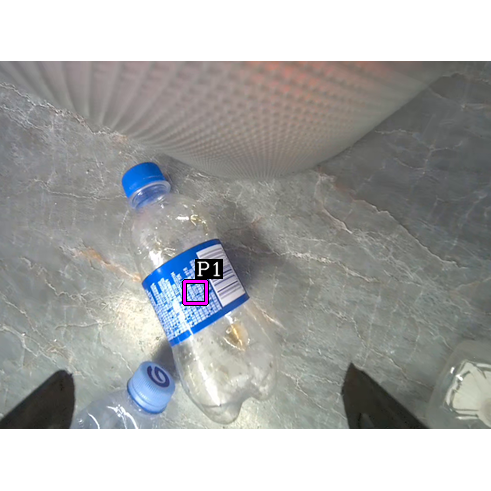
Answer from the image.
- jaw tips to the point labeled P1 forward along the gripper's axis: 0.07 m
